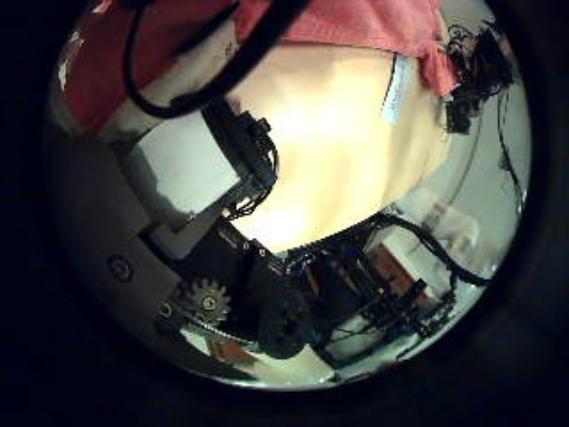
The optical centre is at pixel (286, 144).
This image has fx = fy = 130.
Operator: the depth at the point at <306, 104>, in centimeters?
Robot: 10.1 centimeters.
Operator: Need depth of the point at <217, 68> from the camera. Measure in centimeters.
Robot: 7.4 centimeters.
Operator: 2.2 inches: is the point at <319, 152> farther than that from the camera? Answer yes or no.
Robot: Yes.
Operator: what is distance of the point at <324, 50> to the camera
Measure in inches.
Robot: 3.5 inches.
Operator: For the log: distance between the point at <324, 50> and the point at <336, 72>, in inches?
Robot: 0.8 inches.
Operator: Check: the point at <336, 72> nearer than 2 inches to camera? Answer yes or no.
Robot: No.
